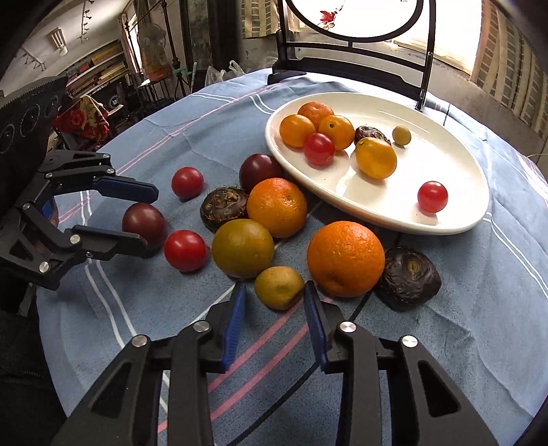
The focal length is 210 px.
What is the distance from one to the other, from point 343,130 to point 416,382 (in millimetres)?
194

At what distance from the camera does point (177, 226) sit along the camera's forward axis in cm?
16.7

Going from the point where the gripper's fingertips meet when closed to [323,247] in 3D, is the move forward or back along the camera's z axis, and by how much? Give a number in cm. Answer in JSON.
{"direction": "back", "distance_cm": 2.1}

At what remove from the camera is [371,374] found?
0.051m

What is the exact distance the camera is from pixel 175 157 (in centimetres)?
23.0

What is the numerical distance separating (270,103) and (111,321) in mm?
365

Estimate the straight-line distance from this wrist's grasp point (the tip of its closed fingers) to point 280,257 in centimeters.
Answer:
2.6

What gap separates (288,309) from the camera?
12.4 centimetres

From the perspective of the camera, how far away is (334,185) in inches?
6.85

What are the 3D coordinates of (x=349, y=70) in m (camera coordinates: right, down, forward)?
(0.160, -0.355, 0.336)

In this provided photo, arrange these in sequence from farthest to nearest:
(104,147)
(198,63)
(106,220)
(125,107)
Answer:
(125,107) → (198,63) → (104,147) → (106,220)

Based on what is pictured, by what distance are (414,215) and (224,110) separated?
0.951ft

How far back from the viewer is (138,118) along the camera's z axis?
238.9 cm

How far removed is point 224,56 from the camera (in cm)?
109.0

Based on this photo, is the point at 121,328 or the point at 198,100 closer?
the point at 121,328

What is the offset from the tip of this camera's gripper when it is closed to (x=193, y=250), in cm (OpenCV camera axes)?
(-5.5, -2.6, 0.2)

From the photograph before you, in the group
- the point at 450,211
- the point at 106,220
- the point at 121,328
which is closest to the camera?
the point at 121,328

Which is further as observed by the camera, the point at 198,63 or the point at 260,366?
the point at 198,63

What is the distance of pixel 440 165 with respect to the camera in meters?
0.188

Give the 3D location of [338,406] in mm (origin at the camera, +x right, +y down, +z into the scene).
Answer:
(35, 96, 84)

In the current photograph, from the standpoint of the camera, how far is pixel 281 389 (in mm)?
94

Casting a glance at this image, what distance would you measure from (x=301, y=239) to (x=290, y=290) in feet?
0.167

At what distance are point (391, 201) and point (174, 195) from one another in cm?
20.4

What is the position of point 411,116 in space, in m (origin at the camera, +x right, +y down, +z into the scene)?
(0.198, -0.170, 0.226)

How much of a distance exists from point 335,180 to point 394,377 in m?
0.158

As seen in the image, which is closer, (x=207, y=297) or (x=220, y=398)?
(x=220, y=398)

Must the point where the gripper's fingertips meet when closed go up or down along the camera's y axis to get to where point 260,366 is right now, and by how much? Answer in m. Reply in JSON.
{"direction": "down", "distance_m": 0.039}
